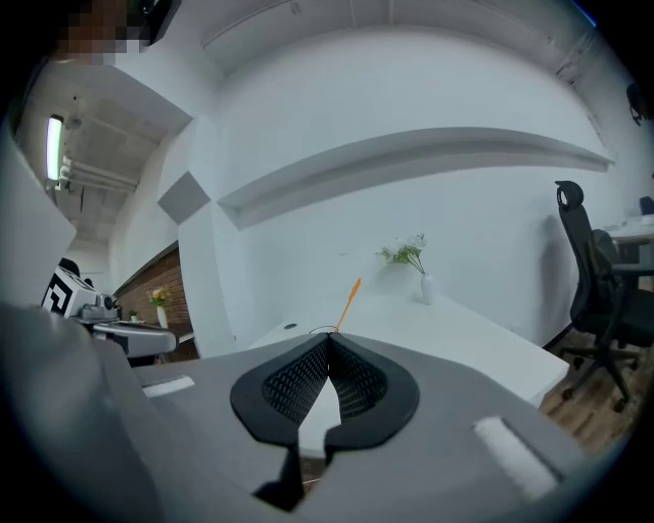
[INFO] more distant of the spot at pixel (x=404, y=292) / the spot at pixel (x=272, y=301): the spot at pixel (x=272, y=301)
[INFO] d(the spot at pixel (x=313, y=276), the spot at pixel (x=437, y=142)): 966 millimetres
[INFO] the spot at pixel (x=379, y=259) distance from viewpoint: 693 millimetres
